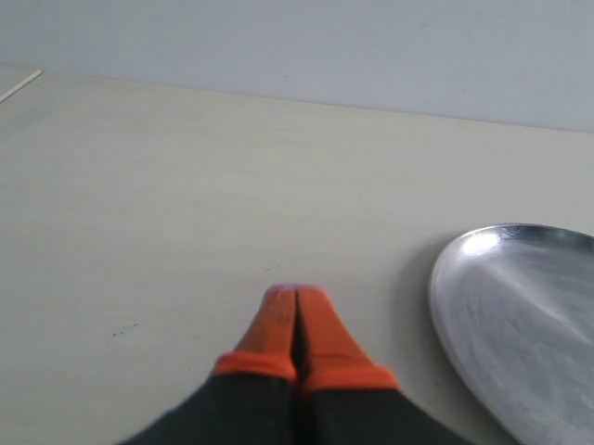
Quick sanity check: pixel column 83, row 359 more than 200 millimeters out from the camera?
A: Yes B: No

A

Which has more distance from the camera: pixel column 324, row 365 or pixel column 225, row 34?
A: pixel column 225, row 34 B: pixel column 324, row 365

A

Work out how far pixel column 453, row 228 is from the camera's viewpoint.
A: 448 millimeters B: 137 millimeters C: 248 millimeters D: 809 millimeters

A

How much distance lies between pixel column 214, row 222 and pixel column 453, row 228, point to point?
A: 153 millimeters B: 346 millimeters C: 521 millimeters D: 230 millimeters

D

I want to know how far pixel column 21, row 151 is from the camera.
A: 163 millimeters B: 281 millimeters C: 836 millimeters D: 485 millimeters

D

